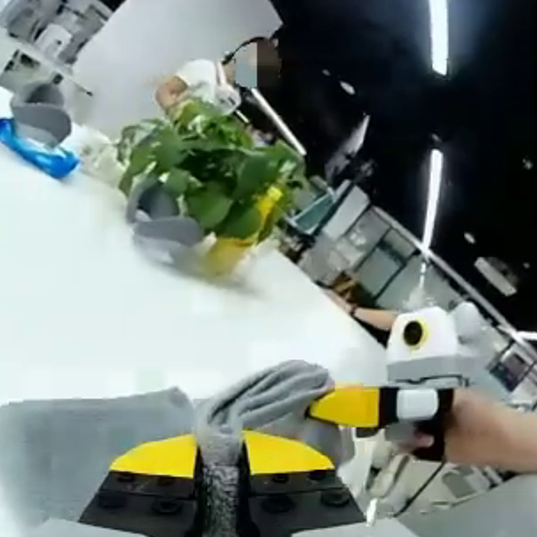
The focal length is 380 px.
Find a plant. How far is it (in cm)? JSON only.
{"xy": [201, 151], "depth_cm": 65.6}
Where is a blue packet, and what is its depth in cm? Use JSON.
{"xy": [59, 160], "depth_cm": 57.3}
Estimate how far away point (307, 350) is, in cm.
75.2
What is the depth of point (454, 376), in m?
0.257
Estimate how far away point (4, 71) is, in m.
2.217
